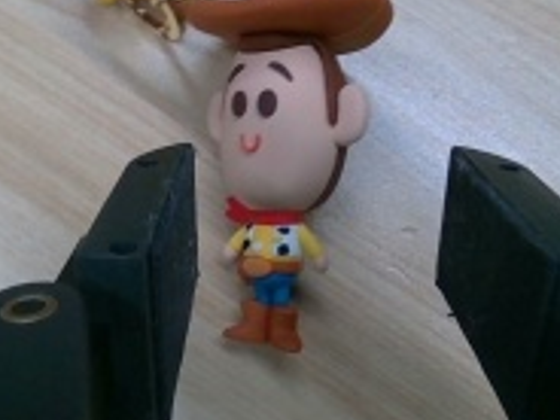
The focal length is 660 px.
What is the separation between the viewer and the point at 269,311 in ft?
0.426

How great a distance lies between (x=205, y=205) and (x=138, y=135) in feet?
0.071

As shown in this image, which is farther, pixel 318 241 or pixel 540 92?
pixel 540 92

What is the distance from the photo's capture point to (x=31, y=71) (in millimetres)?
145

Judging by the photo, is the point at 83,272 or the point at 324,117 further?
the point at 324,117

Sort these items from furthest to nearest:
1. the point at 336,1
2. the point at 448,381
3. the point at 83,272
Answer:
1. the point at 448,381
2. the point at 336,1
3. the point at 83,272

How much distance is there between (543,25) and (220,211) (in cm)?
8.7

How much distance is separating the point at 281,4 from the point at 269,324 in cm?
6.0

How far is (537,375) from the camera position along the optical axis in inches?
2.99

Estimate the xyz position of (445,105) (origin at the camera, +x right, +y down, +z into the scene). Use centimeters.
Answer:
(3.7, -2.4, 14.9)

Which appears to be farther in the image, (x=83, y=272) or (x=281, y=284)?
(x=281, y=284)

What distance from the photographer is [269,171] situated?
0.123 meters

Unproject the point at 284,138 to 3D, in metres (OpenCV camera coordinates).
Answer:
(0.001, -0.013, 0.121)

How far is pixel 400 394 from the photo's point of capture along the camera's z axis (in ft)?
0.447

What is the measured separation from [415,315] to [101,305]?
0.269 feet

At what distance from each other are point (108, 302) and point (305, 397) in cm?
7.1

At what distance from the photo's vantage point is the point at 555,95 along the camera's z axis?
151 mm

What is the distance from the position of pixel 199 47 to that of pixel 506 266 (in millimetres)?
92

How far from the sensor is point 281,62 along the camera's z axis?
0.121 meters

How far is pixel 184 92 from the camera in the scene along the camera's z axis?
146 mm

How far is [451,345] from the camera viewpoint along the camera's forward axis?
0.456ft

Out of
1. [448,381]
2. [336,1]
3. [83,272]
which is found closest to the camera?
[83,272]

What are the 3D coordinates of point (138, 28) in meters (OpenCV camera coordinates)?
(-0.032, -0.041, 0.148)
